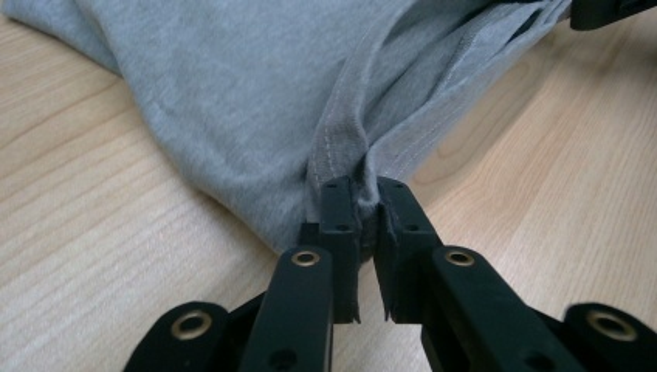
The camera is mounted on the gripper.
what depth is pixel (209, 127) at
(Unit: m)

0.125 m

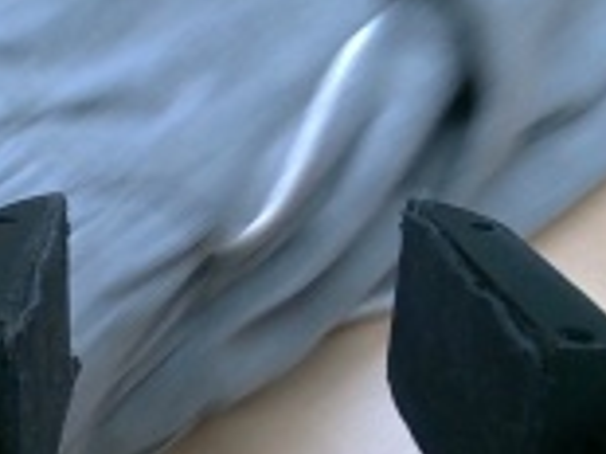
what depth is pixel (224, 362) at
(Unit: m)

0.164 m

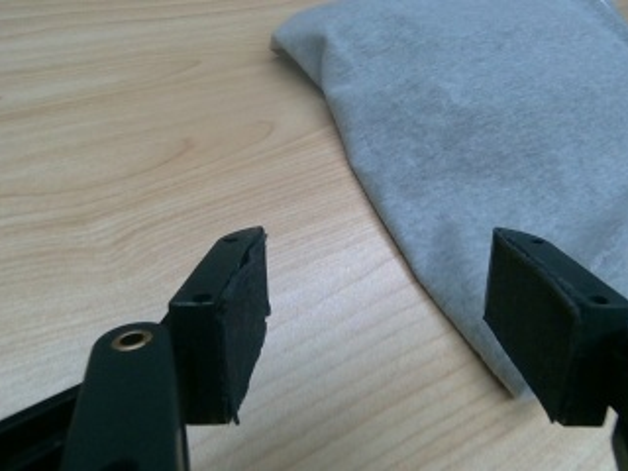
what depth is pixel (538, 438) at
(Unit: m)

0.143 m

